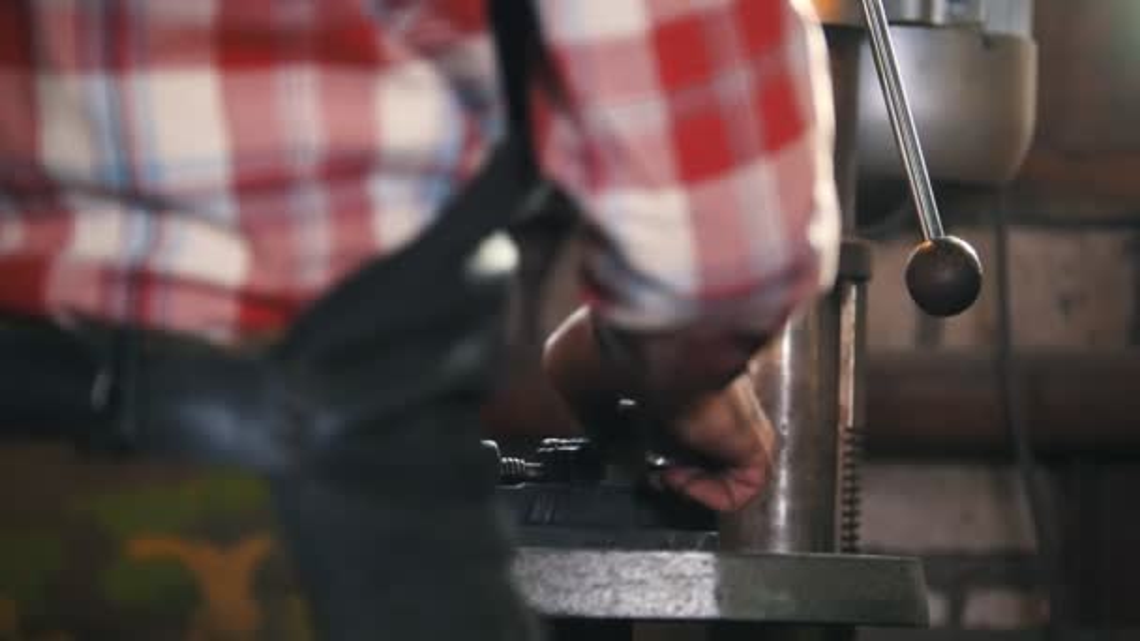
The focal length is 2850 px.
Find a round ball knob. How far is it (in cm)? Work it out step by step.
Location: (944, 276)
Opposite edges: (944, 237), (944, 315)
Size in the image = 315 - 237 = 78 px
Actual size ≈ 3.7 cm
Depth = focal length * actual size / size in the image = 2850 * 3.7 / 78 = 135.2 cm
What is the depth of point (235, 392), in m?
0.957
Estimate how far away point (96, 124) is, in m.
0.961
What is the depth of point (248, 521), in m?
0.958
